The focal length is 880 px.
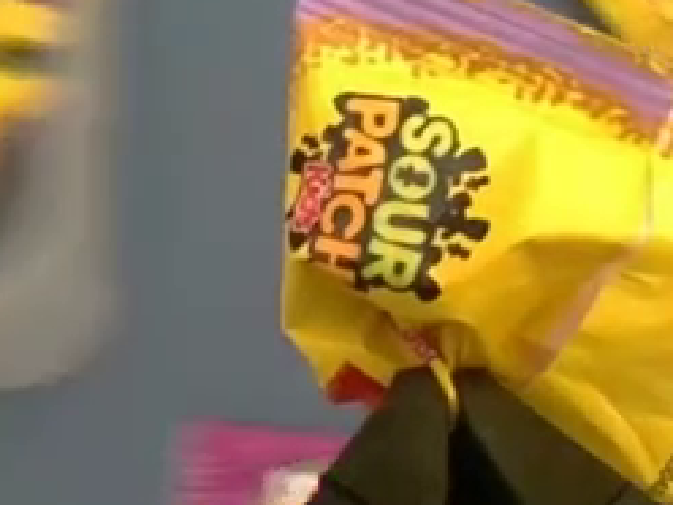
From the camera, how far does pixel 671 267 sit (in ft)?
0.301

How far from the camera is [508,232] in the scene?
0.299 feet

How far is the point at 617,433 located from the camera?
97 mm

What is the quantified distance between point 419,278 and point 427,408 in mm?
14

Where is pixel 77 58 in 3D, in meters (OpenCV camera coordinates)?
(-0.076, -0.057, 0.261)

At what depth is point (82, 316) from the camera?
0.771 ft

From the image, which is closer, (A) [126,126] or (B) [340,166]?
(B) [340,166]

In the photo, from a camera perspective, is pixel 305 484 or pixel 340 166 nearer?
pixel 340 166

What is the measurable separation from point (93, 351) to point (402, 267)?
0.158 meters

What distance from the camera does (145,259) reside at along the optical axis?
0.794ft

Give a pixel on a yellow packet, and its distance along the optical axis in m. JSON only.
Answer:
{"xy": [620, 294], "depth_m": 0.093}

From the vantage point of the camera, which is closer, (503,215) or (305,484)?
(503,215)

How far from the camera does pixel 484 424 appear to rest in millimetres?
88

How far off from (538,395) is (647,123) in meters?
0.032

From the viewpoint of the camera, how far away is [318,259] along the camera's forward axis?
0.095 m

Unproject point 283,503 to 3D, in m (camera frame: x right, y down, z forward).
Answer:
(-0.013, 0.062, 0.217)

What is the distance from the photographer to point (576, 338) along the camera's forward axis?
9.4 centimetres

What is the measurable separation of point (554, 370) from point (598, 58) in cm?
3.5
